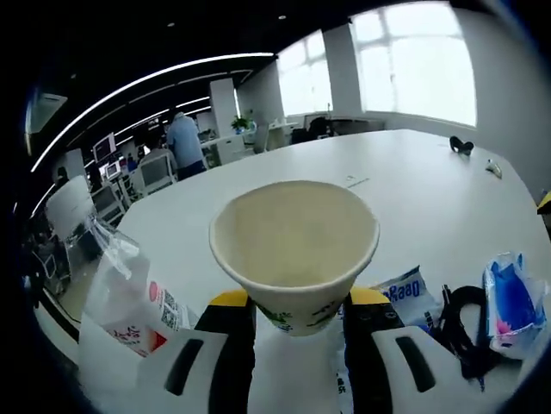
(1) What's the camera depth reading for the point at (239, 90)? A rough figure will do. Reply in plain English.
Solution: I'd say 5.4m.
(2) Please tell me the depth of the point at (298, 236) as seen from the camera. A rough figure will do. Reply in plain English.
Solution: The depth is 0.1m.
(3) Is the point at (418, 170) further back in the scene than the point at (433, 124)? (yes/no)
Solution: no
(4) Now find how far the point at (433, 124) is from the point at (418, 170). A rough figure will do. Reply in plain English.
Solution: Around 2.0m, point to point.
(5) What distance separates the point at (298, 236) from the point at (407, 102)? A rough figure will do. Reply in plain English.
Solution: Around 2.6m, point to point.
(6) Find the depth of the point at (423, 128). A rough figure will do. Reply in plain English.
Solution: Looks like 1.7m.
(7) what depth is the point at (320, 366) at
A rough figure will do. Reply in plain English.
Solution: The depth is 0.1m.
